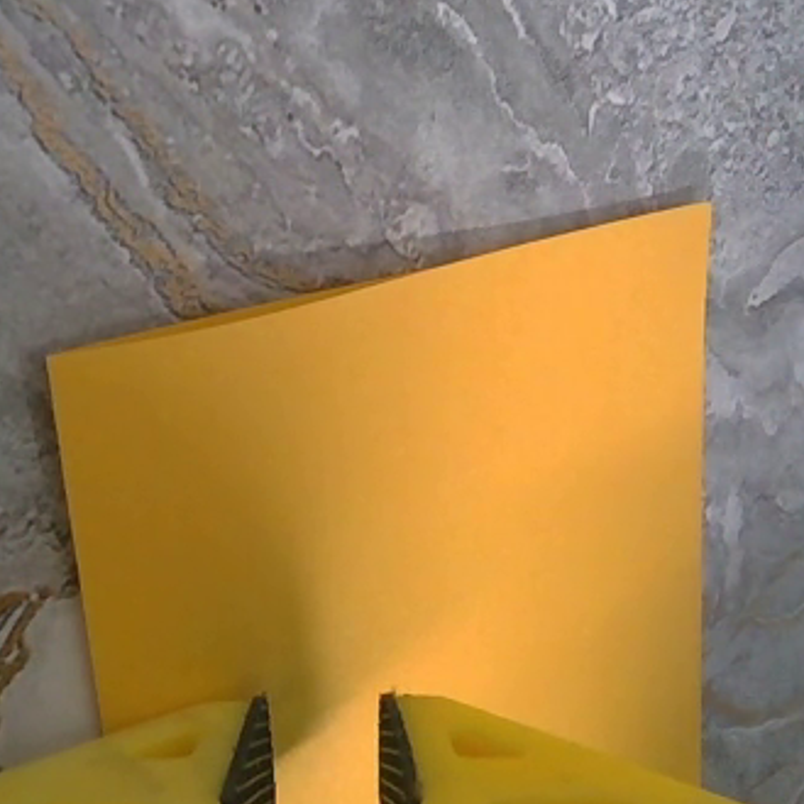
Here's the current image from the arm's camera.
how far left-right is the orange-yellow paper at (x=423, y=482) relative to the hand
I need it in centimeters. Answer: Best guess: 1.1 cm to the right.
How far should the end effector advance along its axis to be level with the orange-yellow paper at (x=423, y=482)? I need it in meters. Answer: The orange-yellow paper at (x=423, y=482): 0.021 m.
